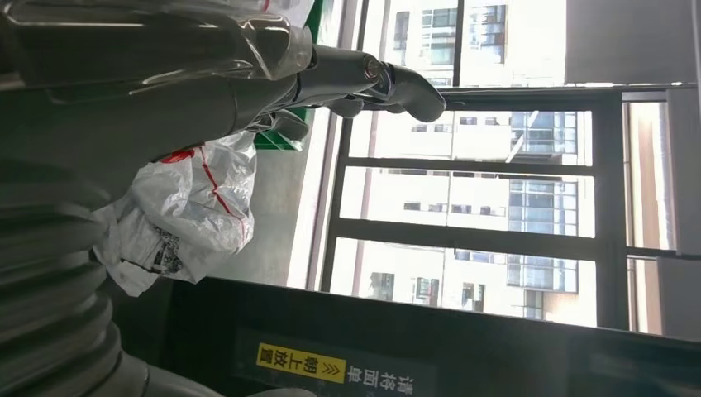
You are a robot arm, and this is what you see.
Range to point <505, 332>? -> 29 cm
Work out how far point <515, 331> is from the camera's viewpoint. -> 29 cm
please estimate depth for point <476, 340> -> 30 cm
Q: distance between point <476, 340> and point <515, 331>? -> 3 cm
